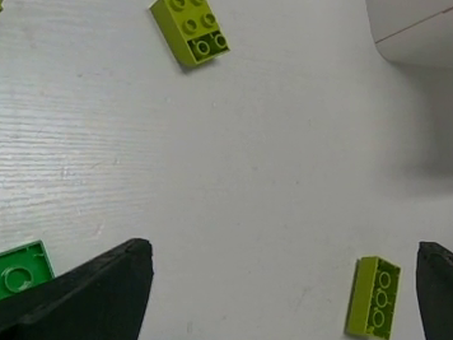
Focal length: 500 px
Which side of the yellow-green brick @ [373, 306] do I put my fingers on to slide it farther from the gripper, left or right, in the camera view?
=> left
To centre the yellow-green brick @ [373, 306] in the photo, should the camera be panned left or right?
=> right
